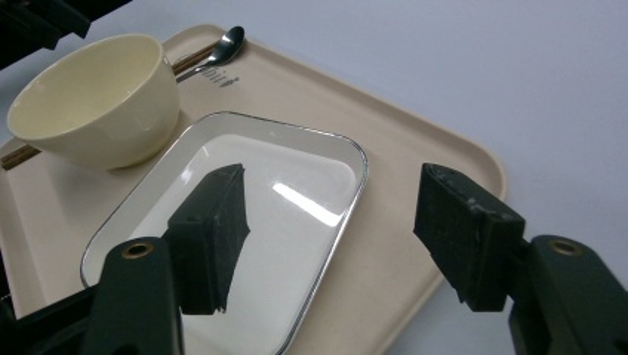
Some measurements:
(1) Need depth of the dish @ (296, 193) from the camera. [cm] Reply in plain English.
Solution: Its depth is about 21.6 cm.
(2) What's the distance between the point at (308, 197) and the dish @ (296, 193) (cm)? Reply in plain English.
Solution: I'd say 0.9 cm.
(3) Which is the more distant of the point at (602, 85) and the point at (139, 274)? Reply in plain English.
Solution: The point at (602, 85) is the farther one.
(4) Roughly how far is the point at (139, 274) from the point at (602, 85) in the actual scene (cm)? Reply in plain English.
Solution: ~28.9 cm
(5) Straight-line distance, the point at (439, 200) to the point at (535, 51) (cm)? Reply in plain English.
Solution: ~24.1 cm
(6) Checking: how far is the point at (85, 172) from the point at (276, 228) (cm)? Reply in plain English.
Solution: 19.7 cm
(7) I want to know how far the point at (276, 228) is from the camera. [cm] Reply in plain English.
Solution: 20.4 cm.
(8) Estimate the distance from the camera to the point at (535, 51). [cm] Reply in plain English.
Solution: 25.3 cm.
